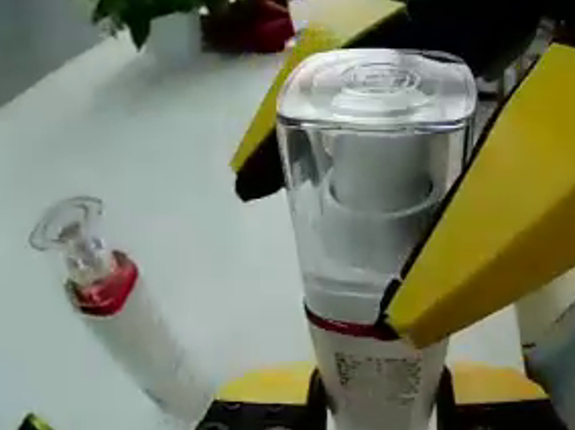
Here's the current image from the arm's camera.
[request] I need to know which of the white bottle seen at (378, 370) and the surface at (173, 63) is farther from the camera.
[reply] surface at (173, 63)
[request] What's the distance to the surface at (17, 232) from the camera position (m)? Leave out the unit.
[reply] 0.492
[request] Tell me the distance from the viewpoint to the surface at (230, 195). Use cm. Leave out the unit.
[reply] 47.7
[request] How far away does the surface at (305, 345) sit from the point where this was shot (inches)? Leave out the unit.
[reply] 12.2
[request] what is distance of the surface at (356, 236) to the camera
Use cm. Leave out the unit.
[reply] 6.1
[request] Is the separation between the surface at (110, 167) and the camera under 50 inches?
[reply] Yes
